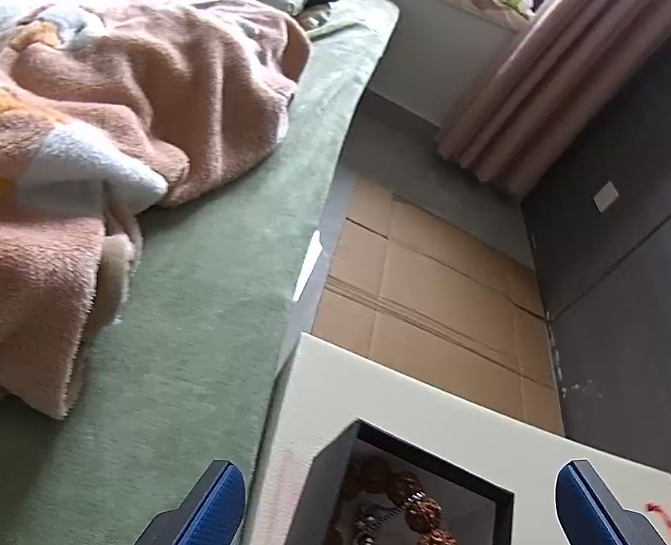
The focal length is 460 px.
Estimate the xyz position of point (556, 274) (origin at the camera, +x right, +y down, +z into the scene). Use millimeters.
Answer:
(693, -8, 1326)

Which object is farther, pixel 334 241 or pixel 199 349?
pixel 334 241

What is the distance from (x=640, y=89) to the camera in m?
1.241

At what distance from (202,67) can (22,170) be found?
0.201 metres

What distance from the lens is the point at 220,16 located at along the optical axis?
44.2 cm

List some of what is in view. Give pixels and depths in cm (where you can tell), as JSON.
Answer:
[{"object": "green bed", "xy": [216, 285], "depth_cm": 30.0}, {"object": "fluffy pink blanket", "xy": [0, 181]}]

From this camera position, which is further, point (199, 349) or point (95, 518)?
point (199, 349)

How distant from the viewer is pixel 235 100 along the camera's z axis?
0.368m

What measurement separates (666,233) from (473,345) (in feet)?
1.925

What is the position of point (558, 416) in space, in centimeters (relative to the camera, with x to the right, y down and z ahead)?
(56.3, 35.6, 101.5)

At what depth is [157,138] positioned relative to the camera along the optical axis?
0.316 m

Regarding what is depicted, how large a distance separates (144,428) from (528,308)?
1.256 metres

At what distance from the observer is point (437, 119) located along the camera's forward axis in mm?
1641

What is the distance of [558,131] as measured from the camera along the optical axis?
1437mm

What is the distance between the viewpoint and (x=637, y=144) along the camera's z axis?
1.169 meters

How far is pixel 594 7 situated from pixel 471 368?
3.906ft

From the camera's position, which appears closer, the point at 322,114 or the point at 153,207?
the point at 153,207

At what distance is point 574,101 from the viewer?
1.359 m
